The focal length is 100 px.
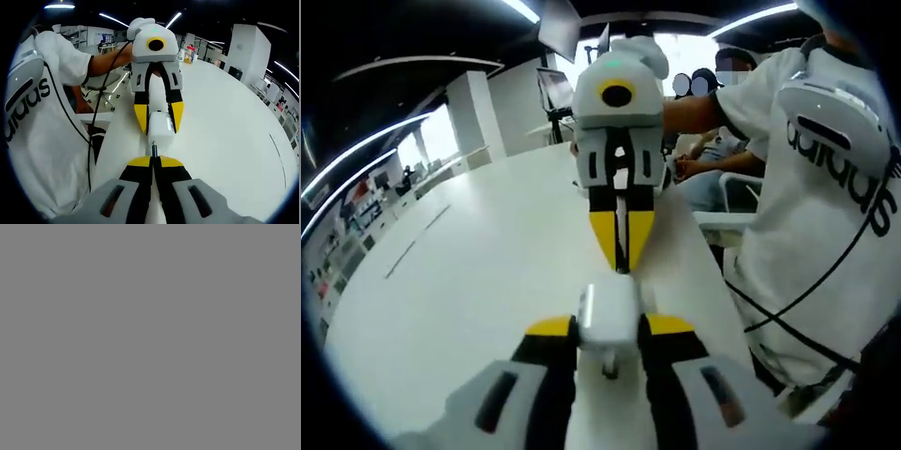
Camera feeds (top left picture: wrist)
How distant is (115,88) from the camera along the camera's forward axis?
1.779m

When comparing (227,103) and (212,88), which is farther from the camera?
(212,88)

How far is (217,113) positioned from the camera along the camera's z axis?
24.1 centimetres

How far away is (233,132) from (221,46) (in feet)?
22.637

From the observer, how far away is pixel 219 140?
0.547 ft

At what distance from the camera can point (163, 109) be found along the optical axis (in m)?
0.222

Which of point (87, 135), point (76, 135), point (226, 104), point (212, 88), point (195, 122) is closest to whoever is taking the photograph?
point (195, 122)

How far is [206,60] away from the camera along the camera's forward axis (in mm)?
5258

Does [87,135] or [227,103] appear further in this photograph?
[87,135]

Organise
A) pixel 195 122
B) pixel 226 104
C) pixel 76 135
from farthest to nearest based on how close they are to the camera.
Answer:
pixel 226 104, pixel 76 135, pixel 195 122

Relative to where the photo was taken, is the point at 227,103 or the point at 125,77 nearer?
the point at 227,103

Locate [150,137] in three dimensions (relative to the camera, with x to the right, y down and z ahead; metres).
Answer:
(-0.006, 0.032, 0.134)

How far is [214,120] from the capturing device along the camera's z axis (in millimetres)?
214

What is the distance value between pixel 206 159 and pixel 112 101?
1.557 metres

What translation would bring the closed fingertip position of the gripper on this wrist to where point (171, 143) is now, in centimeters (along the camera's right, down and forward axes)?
(1.4, -0.9, 2.0)

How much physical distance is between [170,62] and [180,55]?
744mm

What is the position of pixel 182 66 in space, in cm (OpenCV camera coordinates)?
(19.2, -32.6, 61.3)

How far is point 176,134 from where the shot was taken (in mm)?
172

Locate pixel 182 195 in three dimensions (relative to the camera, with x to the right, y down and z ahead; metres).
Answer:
(0.018, 0.052, 0.045)

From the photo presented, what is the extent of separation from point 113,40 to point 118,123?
7662 mm

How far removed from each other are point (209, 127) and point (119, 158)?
0.191 metres

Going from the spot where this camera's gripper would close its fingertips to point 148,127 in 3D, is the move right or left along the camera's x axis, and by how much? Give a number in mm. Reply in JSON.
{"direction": "left", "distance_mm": 23}

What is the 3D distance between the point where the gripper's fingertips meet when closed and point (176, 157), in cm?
2.6

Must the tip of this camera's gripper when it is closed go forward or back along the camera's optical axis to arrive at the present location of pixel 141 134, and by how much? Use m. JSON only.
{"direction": "forward", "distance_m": 0.036}

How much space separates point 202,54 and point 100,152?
747.6 cm

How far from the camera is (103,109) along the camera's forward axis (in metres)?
1.309

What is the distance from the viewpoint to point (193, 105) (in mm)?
252
